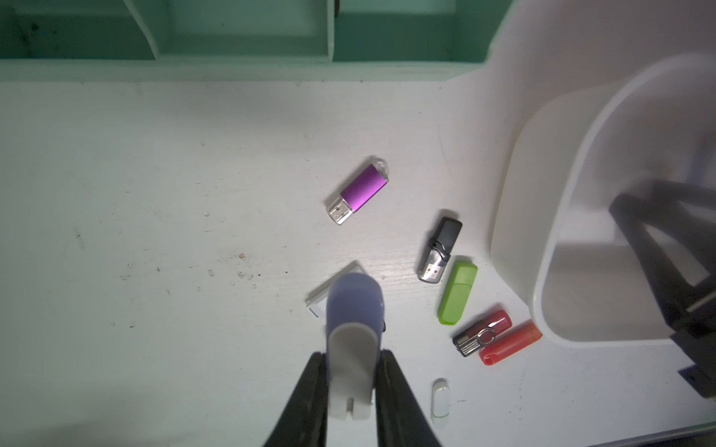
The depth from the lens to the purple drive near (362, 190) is 18 cm.
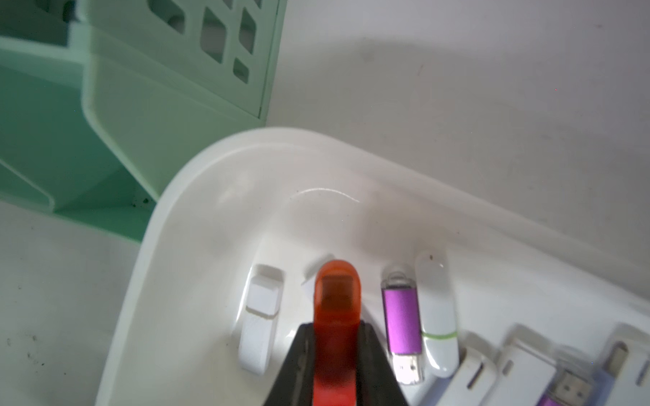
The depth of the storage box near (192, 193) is 8 cm.
